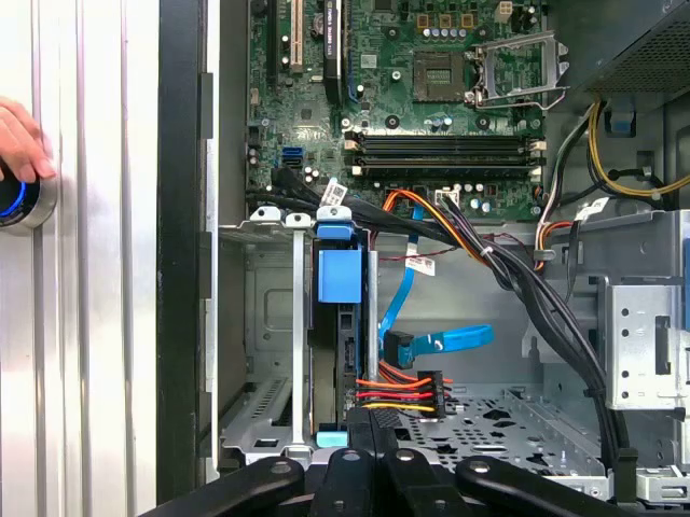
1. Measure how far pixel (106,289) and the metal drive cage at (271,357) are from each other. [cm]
15.9 cm
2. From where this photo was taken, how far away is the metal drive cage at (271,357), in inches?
14.4 in
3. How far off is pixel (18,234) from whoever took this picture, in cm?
37.3 cm
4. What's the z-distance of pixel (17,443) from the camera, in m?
0.373 m
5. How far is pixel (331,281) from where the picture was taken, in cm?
21.1 cm
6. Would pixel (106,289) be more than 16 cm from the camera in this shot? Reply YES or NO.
YES
